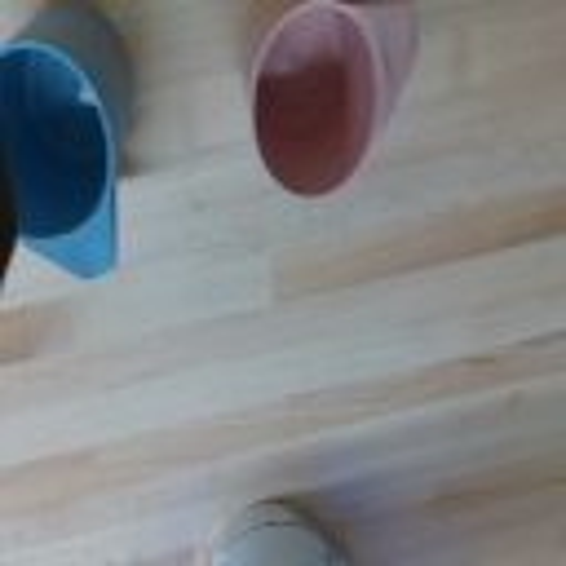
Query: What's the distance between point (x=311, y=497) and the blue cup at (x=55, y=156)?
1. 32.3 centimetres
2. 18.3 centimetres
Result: 1
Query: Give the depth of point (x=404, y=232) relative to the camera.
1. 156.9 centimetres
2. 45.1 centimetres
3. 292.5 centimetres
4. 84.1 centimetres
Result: 2
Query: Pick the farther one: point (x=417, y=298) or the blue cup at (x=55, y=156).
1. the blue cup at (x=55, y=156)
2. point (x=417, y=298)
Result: 2
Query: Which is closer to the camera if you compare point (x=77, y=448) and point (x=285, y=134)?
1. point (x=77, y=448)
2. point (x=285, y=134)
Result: 2
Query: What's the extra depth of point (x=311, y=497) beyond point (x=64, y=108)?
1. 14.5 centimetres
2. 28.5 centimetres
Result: 1
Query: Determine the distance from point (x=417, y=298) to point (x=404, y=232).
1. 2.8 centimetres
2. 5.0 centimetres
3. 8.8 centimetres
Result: 2
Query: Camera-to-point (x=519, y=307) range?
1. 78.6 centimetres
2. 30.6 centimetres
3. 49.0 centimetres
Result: 3
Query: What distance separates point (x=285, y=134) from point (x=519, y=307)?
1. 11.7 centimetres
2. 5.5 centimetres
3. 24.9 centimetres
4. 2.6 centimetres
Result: 3
